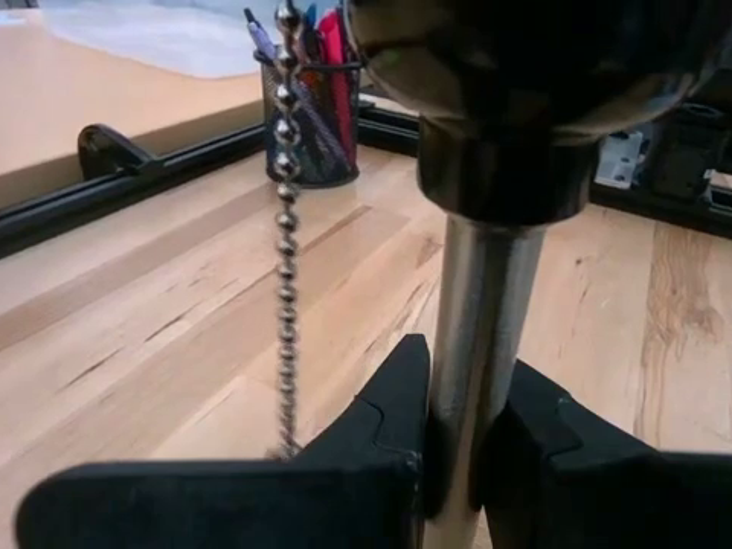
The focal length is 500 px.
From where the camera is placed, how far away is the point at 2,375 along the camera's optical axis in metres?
0.240

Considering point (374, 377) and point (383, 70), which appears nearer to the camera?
point (383, 70)

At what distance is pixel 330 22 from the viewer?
1.152ft

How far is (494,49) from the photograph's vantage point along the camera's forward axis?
0.044m

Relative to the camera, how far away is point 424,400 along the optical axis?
74 millimetres

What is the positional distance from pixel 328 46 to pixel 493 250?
0.341m

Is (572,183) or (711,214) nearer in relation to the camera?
(572,183)

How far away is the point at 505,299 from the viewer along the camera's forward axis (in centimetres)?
6.2

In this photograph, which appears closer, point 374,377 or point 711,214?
point 374,377

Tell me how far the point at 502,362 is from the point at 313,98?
0.342 metres

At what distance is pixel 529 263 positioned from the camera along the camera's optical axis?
61mm

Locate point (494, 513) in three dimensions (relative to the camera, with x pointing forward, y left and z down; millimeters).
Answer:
(77, -21, 38)

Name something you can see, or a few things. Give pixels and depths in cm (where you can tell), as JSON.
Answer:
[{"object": "bead chain", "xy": [284, 229]}, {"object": "upright metal stem", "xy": [481, 305], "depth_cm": 6.3}]

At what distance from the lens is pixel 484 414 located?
2.68 inches

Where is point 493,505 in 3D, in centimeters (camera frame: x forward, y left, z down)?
(7.7, -2.1, 3.7)

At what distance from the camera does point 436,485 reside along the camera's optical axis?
7.6 cm

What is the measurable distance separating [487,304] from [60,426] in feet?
0.729

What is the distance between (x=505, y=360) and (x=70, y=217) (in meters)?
0.345
